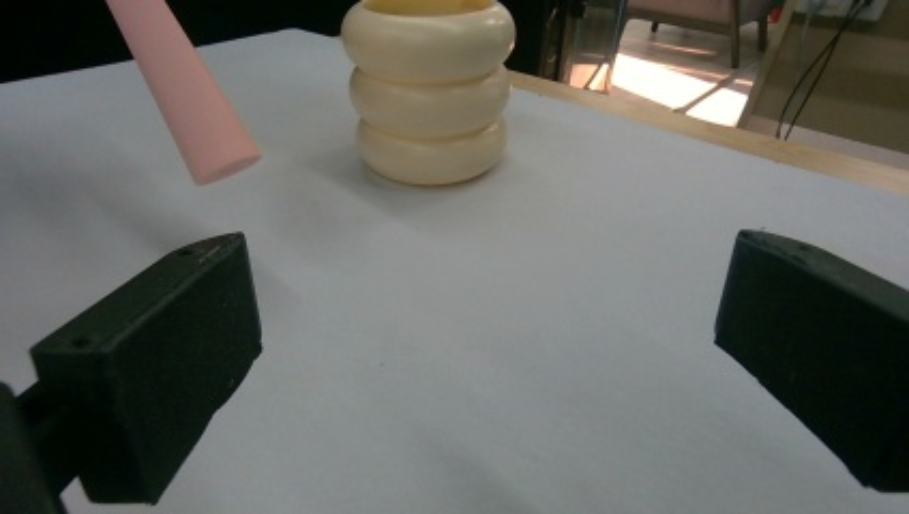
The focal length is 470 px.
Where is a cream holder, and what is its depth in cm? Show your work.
Pixel: (429, 84)
Edge pixels: (349, 92), (508, 95)
Size in the image = √((508 - 349)² + (95 - 92)²) = 159 px
Actual size ≈ 9.7 cm
Depth = focal length · actual size / size in the image = 470 · 9.7 / 159 = 28.7 cm
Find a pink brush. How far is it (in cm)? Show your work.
Pixel: (219, 148)
Edge pixels: (152, 96), (206, 69)
Size in the image = √((206 - 152)² + (96 - 69)²) = 60 px
Actual size ≈ 2.6 cm
Depth = focal length · actual size / size in the image = 470 · 2.6 / 60 = 20.4 cm
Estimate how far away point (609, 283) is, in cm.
22.8
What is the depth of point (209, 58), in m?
0.53
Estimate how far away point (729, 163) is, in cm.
32.9
